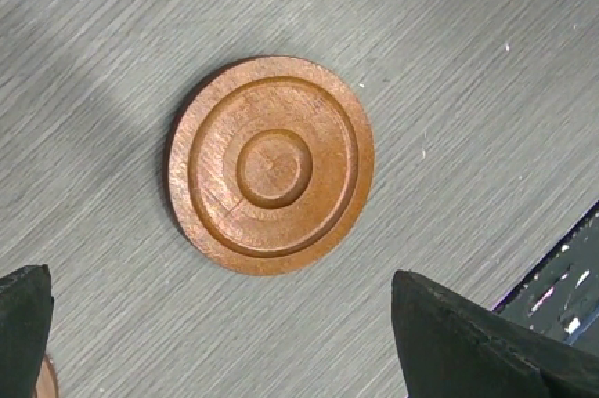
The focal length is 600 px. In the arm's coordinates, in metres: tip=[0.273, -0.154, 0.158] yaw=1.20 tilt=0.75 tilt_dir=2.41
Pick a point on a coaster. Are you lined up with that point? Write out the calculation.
Coaster: pixel (271, 165)
Where the gripper would land if it went straight down: (129, 192)
Offset right in the image ≈ 0.071 m
Offset up in the image ≈ 0.011 m
Image right, in the arm's axes = (cos(yaw), sin(yaw)) = (cos(1.20), sin(1.20)) = (0.362, 0.932)
Image up, in the arm's axes = (-sin(yaw), cos(yaw)) = (-0.932, 0.362)
Move = offset right · image right + offset up · image up = 0.071 · (0.362, 0.932) + 0.011 · (-0.932, 0.362) = (0.015, 0.070) m
Goal = tip + move = (0.273, -0.154) + (0.015, 0.070) = (0.288, -0.084) m
Distance to move = √(0.015² + 0.070²) = 0.072 m
Lined up (within 0.02 m)? 0.072 ≥ 0.02, so no
